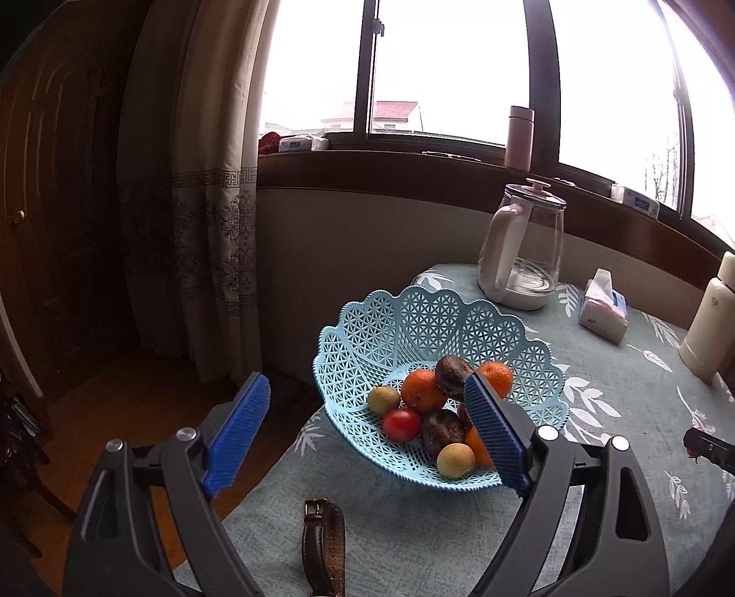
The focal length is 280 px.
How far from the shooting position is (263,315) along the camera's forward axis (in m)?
1.036

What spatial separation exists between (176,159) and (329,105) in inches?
21.16

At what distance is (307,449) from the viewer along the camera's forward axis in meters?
0.191

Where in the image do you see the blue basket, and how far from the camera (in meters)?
(391, 331), 0.288 meters

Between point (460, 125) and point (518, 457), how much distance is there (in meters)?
0.853

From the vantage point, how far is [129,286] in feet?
3.443

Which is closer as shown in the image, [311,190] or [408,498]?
[408,498]

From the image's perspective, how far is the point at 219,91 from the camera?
0.608 metres

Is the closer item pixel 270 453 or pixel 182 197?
pixel 182 197

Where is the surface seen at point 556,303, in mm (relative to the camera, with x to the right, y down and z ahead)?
(353, 5, 434)

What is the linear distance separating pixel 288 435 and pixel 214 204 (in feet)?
2.766

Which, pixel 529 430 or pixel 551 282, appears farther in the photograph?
pixel 551 282

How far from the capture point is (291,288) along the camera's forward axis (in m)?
0.920

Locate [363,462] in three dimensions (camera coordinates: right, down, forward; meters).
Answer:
(-0.001, 0.117, 0.182)

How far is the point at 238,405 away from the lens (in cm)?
8.7

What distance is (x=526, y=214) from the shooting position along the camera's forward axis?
1.157 ft

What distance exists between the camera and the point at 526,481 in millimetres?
54

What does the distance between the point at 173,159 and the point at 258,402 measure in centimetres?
97.0
